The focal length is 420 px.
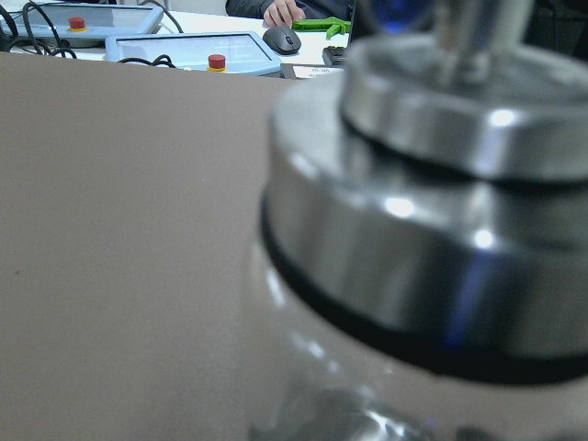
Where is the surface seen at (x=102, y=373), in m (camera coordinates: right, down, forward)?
(-0.090, 0.072, 0.198)

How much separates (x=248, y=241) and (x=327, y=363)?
100mm

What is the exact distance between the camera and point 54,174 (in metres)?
0.321

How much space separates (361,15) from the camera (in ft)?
1.626

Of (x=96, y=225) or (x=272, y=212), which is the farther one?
(x=272, y=212)

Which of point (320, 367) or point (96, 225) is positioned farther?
point (96, 225)

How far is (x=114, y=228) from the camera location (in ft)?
0.914

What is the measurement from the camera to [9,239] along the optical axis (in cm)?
26.2

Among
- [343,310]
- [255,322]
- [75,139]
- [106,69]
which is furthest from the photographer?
[106,69]

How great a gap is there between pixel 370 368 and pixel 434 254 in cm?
10.1

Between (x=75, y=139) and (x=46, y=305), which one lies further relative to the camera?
(x=75, y=139)

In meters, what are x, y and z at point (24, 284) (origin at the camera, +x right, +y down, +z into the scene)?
(-0.151, 0.036, 0.236)

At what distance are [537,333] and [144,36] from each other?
0.832 metres

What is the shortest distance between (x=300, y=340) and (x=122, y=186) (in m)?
0.184

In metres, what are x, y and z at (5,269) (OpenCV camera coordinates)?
(-0.167, 0.029, 0.243)

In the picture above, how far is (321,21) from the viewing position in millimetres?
1077

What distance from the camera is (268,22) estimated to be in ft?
3.467

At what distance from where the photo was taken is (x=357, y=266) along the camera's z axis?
11.31 inches

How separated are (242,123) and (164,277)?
20.8 centimetres

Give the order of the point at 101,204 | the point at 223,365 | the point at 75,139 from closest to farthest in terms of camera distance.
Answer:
the point at 223,365, the point at 101,204, the point at 75,139

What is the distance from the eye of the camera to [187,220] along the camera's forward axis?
11.43 inches

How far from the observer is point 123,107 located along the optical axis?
1.377 ft

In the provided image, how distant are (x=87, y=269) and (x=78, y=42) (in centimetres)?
73.7
